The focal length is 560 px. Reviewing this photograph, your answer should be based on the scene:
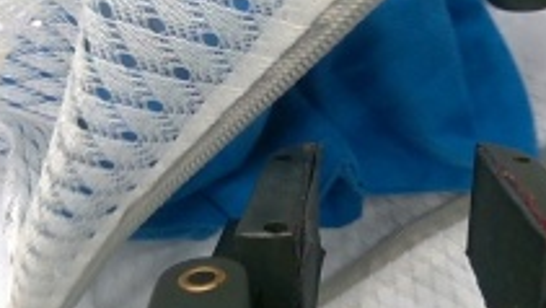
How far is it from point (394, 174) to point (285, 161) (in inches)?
3.03

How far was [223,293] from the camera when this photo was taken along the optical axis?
69mm

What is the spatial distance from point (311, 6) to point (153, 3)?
25mm

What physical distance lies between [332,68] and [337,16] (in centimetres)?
8.9

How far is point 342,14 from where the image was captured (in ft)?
0.281

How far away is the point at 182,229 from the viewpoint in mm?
172

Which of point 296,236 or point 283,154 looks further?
point 283,154

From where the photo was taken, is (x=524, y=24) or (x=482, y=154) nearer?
(x=482, y=154)

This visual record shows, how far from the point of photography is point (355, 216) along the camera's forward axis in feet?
0.604

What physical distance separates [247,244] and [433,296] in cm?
11.5

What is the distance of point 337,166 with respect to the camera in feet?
0.547

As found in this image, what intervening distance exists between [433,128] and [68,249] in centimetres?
10.7

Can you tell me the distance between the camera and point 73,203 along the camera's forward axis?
0.112 metres

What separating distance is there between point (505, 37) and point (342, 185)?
0.318 ft

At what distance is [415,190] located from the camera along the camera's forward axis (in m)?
0.174

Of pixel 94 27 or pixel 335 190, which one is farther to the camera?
pixel 335 190

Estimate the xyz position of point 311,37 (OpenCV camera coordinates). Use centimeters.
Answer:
(0.6, -1.8, 8.9)

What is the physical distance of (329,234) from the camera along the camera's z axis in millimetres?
185

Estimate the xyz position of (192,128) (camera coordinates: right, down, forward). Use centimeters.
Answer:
(-1.4, -0.5, 10.1)

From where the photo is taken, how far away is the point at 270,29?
0.088 metres

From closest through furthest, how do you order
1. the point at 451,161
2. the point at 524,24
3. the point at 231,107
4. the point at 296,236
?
the point at 296,236, the point at 231,107, the point at 451,161, the point at 524,24

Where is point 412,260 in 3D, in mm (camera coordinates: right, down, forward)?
(46, 35, 179)

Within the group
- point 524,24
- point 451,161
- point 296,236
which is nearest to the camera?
point 296,236
